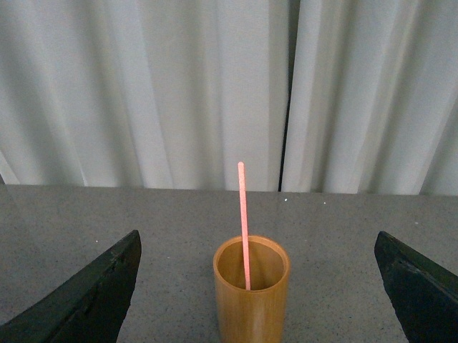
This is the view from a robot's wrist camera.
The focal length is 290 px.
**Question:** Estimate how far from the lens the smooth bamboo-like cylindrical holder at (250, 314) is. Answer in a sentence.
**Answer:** The smooth bamboo-like cylindrical holder is at a depth of 279 mm.

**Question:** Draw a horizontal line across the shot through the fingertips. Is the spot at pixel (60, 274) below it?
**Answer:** Yes.

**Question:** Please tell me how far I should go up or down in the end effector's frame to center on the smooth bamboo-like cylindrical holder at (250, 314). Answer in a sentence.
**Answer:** The up/down offset of the smooth bamboo-like cylindrical holder at (250, 314) from the tool axis, in the end effector's frame, is 189 mm down.

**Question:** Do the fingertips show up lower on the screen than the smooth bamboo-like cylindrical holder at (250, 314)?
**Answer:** No.

